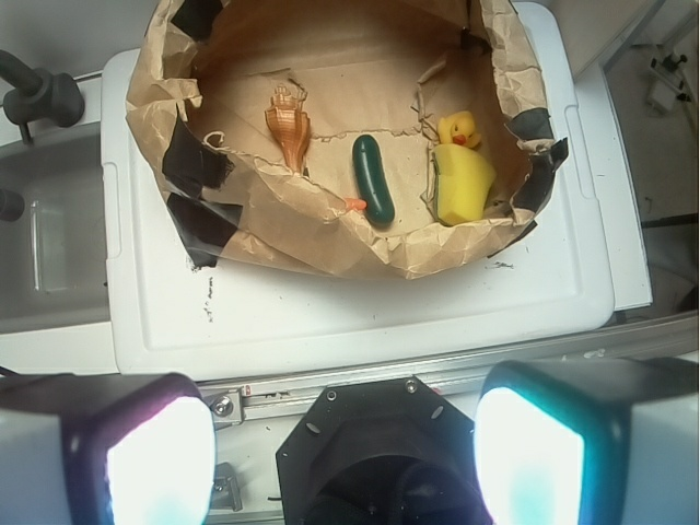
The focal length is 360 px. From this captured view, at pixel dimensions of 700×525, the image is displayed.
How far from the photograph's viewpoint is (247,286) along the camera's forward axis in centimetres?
29.5

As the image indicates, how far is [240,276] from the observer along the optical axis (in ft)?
0.970

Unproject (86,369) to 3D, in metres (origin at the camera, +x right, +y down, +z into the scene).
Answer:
(-0.207, 0.085, 0.292)

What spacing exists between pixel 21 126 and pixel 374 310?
0.365 meters

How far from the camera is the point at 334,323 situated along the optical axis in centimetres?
29.2

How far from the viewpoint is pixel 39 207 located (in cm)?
30.7

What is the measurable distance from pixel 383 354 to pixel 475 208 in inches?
5.24

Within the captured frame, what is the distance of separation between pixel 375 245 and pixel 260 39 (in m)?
0.233

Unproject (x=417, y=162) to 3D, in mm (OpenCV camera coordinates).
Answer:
(72, -90, 305)

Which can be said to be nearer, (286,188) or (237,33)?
(286,188)

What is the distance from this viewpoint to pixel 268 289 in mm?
294

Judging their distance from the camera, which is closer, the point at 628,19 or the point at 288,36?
the point at 628,19

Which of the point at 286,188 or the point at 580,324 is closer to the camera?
the point at 286,188

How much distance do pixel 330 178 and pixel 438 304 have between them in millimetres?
137

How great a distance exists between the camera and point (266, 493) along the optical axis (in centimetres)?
27.9

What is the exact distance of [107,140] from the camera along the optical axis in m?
0.307

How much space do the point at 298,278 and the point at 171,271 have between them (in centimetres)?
10.6

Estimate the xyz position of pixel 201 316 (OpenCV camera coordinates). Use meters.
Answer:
(-0.107, 0.040, 0.293)

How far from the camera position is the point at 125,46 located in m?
0.316

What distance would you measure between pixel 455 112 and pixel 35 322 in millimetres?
408

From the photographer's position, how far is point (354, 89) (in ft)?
1.018
